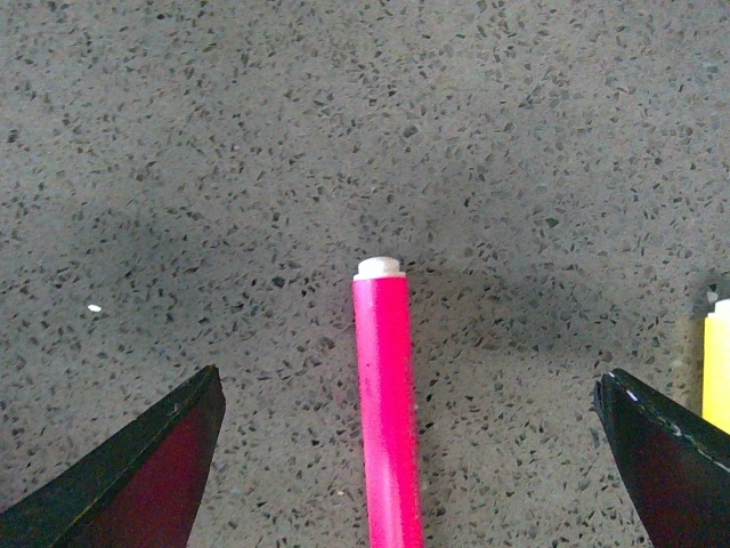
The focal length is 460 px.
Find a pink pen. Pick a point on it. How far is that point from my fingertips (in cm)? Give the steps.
Where the fingertips would meet: pixel (401, 381), depth ≈ 10.0 cm
Pink pen: pixel (381, 284), depth ≈ 12.4 cm
Ahead = object depth − fingertip depth = 12.4 − 10.0 = 2.4 cm
Right of the fingertips ≈ -0.3 cm
Down from the fingertips ≈ -2.1 cm
Distance = √(ahead² + right² + down²) = √(2.4² + (-0.3)² + (-2.1)²) = 3.2 cm
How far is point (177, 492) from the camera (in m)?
0.080
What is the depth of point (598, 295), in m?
0.134
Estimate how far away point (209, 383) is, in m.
0.093
